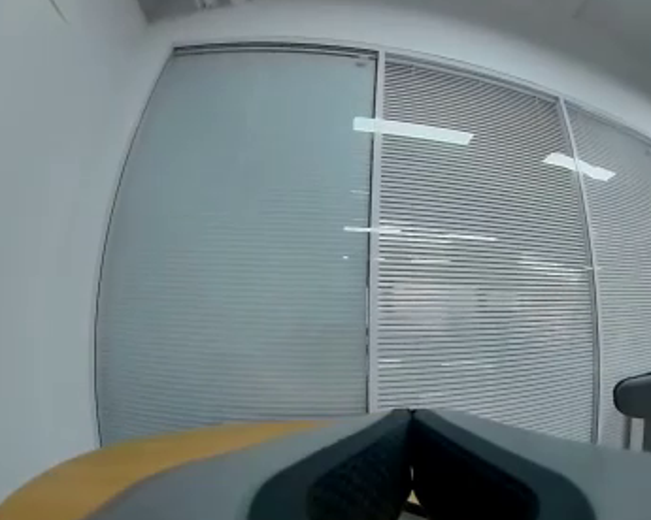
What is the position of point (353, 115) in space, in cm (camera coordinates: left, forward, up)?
(-10.0, 119.8, 63.7)

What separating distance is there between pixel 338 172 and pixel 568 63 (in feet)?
6.406

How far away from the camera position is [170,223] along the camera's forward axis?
1.113 metres

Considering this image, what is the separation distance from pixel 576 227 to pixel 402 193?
36.50 inches

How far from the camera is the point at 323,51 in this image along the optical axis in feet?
4.233

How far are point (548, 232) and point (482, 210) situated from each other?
1.214 feet

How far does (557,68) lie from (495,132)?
98.7 centimetres

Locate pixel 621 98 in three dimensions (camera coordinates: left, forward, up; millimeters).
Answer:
(-2175, 1278, 1354)

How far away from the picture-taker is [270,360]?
99.6 cm

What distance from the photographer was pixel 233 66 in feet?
4.192

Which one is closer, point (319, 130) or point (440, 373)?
point (440, 373)

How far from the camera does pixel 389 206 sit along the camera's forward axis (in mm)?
1090

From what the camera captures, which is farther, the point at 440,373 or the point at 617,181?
the point at 617,181

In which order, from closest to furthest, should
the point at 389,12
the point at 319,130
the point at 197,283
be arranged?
the point at 197,283 → the point at 319,130 → the point at 389,12

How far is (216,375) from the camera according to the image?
3.252 ft

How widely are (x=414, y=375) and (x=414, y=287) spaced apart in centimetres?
33.3

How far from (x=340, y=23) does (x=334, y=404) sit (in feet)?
6.027

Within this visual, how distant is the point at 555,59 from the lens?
1326mm

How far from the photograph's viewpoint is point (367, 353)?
984 mm

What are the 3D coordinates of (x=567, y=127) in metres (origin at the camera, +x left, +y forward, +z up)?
(-1.326, 1.172, 0.814)

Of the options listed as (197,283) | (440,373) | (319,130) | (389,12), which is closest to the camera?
(440,373)

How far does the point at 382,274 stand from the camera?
103.5 cm
